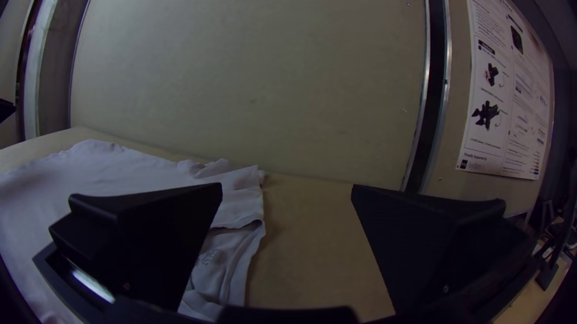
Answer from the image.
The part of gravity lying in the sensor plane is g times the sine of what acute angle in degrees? 72 deg
